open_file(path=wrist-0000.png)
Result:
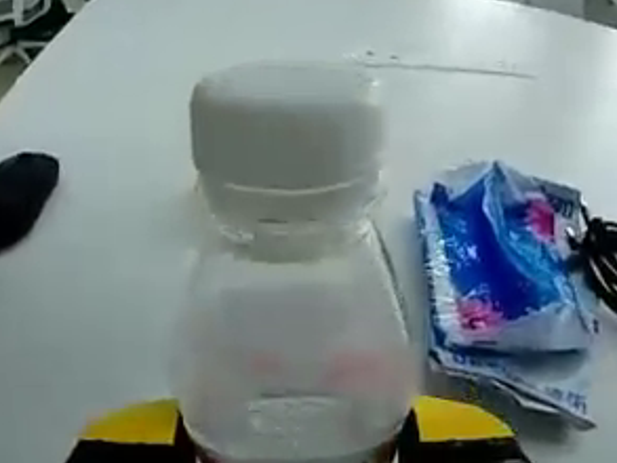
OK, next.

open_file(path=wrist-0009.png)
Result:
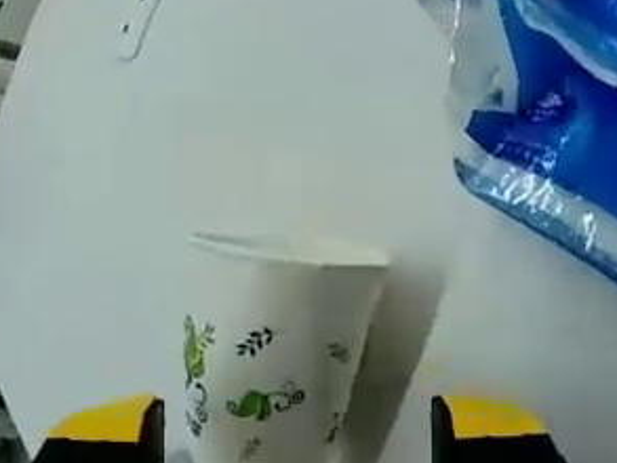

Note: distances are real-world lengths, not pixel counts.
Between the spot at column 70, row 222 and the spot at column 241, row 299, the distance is thirty centimetres.
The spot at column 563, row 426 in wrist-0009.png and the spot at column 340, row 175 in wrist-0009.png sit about thirteen centimetres from each other.
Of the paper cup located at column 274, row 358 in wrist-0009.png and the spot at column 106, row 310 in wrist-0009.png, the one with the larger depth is the spot at column 106, row 310 in wrist-0009.png.
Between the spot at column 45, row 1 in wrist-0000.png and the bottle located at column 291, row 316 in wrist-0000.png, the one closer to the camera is the bottle located at column 291, row 316 in wrist-0000.png.
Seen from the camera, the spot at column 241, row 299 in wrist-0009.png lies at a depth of twelve centimetres.
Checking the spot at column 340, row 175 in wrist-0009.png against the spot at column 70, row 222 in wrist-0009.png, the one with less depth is the spot at column 340, row 175 in wrist-0009.png.
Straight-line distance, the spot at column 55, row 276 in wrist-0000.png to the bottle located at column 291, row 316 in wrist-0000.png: twenty-four centimetres.
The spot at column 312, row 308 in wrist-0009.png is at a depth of twelve centimetres.
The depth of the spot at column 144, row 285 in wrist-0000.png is twenty-five centimetres.
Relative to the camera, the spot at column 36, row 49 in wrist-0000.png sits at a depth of two hundred thirty-three centimetres.
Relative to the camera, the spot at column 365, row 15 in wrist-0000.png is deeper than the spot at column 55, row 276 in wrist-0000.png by forty-nine centimetres.
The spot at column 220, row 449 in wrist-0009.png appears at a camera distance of twelve centimetres.
